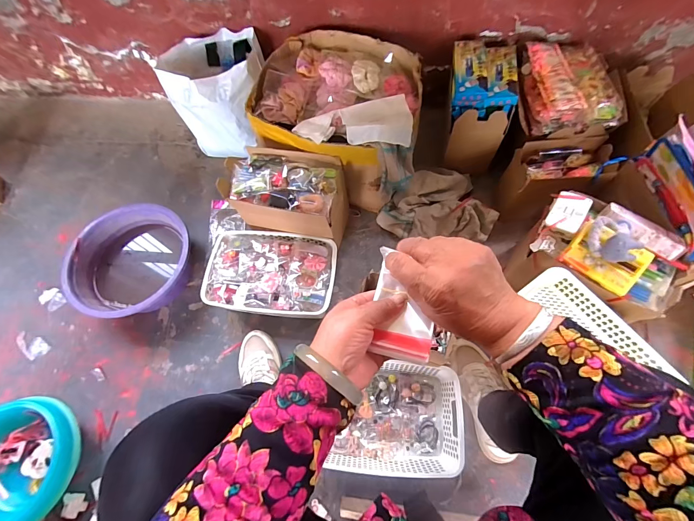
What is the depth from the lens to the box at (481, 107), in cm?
83.1
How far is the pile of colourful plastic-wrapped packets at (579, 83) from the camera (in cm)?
77.5
